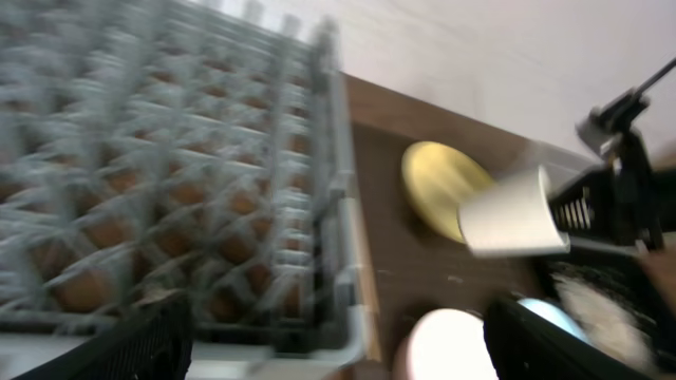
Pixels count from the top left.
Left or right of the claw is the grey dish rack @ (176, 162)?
Left

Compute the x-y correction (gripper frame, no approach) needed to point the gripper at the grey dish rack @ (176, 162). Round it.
17 centimetres to the left; 6 centimetres down

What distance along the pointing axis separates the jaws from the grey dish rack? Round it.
~25 centimetres

